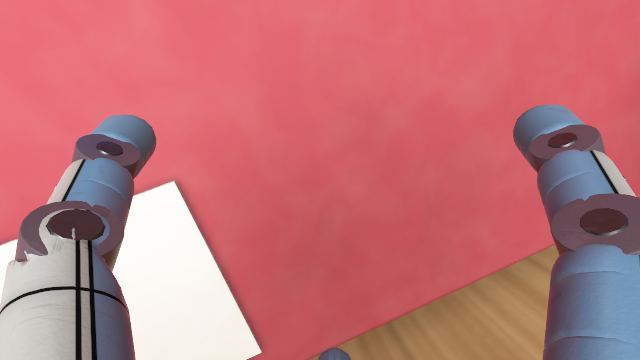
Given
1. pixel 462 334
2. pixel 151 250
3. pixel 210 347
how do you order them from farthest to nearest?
pixel 462 334
pixel 210 347
pixel 151 250

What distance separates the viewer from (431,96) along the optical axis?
30.8 centimetres

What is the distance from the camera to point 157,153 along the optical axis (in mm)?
265

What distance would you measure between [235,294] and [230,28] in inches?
9.37

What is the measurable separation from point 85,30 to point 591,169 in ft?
0.969

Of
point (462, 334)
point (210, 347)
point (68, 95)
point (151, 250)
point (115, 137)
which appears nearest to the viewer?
point (115, 137)

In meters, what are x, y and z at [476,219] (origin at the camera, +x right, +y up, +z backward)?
(0.174, -0.044, -0.363)

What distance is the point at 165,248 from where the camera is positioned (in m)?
0.283

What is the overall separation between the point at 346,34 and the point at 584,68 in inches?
10.34

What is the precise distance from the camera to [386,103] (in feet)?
0.983

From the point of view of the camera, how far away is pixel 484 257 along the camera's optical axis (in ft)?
1.251

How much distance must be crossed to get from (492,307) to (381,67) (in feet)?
1.303

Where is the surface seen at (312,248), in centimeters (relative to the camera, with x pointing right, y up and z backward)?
(-0.7, -6.8, -32.3)

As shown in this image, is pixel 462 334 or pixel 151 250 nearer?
pixel 151 250

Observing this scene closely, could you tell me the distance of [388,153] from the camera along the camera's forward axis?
0.314m

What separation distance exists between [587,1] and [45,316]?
45.1 centimetres

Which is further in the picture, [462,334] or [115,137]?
[462,334]

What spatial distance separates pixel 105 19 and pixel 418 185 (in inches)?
11.70

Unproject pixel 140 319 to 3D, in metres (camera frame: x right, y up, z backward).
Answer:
(-0.163, -0.127, -0.296)

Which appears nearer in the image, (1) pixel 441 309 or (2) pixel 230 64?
(2) pixel 230 64

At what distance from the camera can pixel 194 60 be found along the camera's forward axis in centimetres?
25.3

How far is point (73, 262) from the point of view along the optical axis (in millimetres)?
60

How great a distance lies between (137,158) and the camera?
0.097 metres
